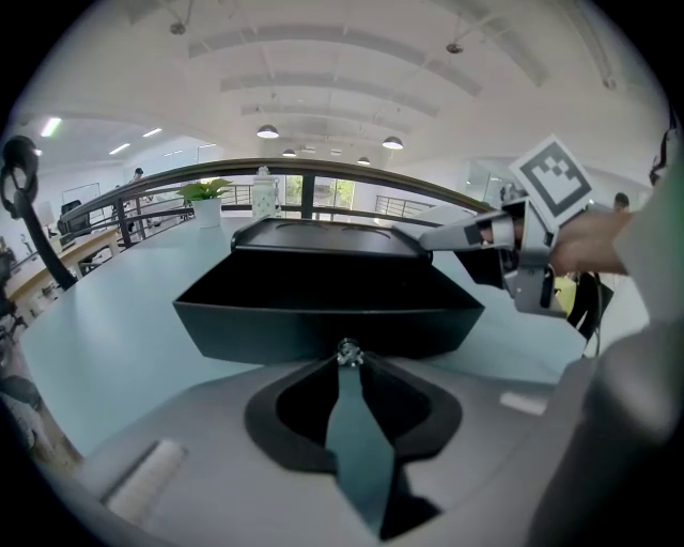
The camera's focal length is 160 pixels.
**Is point (x=227, y=239) at less than 60 cm from the camera? Yes or no?**
Yes.

**Which is closer: point (x=250, y=240), the drawer near (x=321, y=321)?**
drawer near (x=321, y=321)

**If I'm looking through this camera, how far away is point (x=457, y=173)? Report lengths in cm. Just the number.**
321.6

